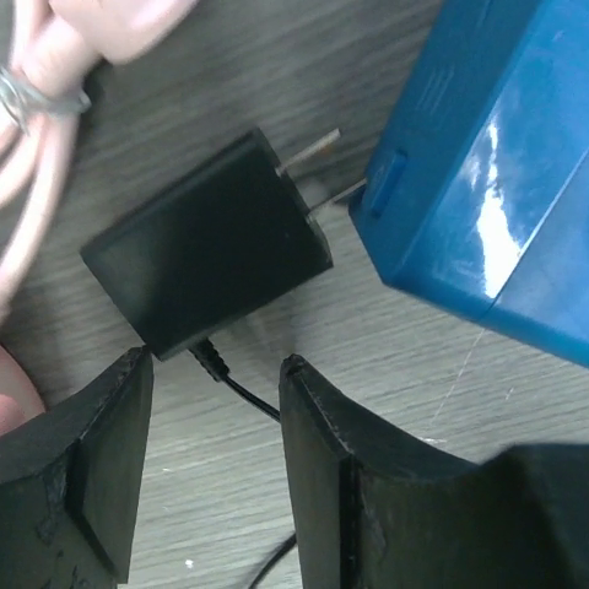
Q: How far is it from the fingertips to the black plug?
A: The fingertips are 1.8 inches from the black plug.
